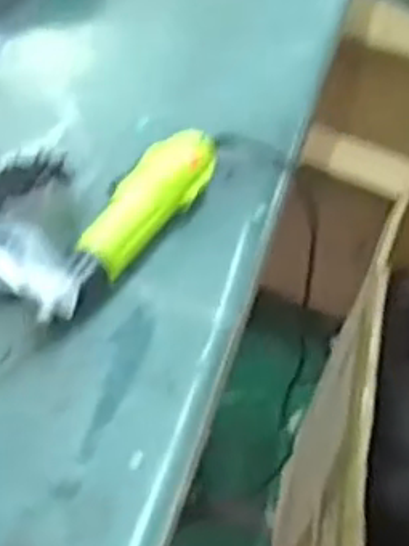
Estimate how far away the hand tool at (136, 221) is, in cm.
73.0
